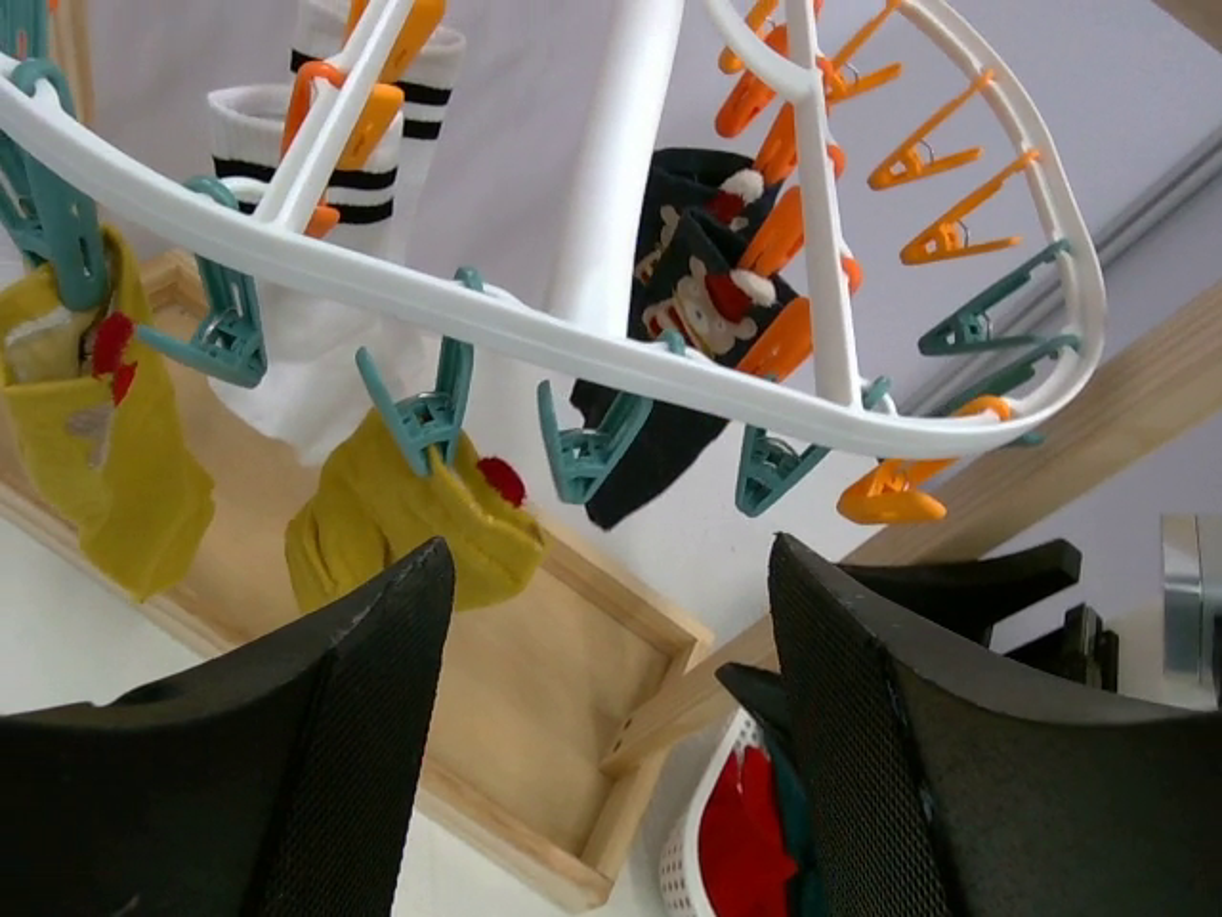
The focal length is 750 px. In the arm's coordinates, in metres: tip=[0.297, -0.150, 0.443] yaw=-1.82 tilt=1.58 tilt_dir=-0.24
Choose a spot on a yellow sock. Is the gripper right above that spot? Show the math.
Yellow sock: at (371, 514)
Spot straight below the gripper: (308, 911)
Error right in the image ≈ -0.039 m (measured in the arm's xy plane; from this camera angle, the point appears right of the landing spot)
Error up in the image ≈ 0.084 m
Image right, in the arm's axes = (cos(yaw), sin(yaw)) = (cos(-1.82), sin(-1.82)) = (-0.247, -0.969)
Image up, in the arm's axes = (-sin(yaw), cos(yaw)) = (0.969, -0.247)
Move = error right × image right + error up × image up = -0.039 × (-0.247, -0.969) + 0.084 × (0.969, -0.247) = (0.091, 0.017) m
Target = tip + move = (0.297, -0.150) + (0.091, 0.017) = (0.388, -0.133) m
Distance to move = √(0.091² + 0.017²) = 0.093 m
Lined up (within 0.02 m)? 0.093 ≥ 0.02, so no
